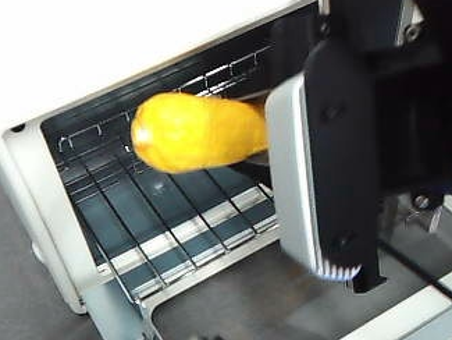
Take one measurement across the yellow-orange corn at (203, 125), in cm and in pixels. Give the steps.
Physical size ≈ 3.7 cm
Edges: (199, 169), (207, 96)
Apparent size = sqrt((207 - 199)^2 + (169 - 96)^2) = 73 px
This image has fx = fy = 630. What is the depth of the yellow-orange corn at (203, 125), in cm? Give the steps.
Depth = focal length * physical size / apparent size = 630 * 3.7 / 73 = 31.9 cm
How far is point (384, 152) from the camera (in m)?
0.229
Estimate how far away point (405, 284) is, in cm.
45.8
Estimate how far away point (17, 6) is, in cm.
35.7
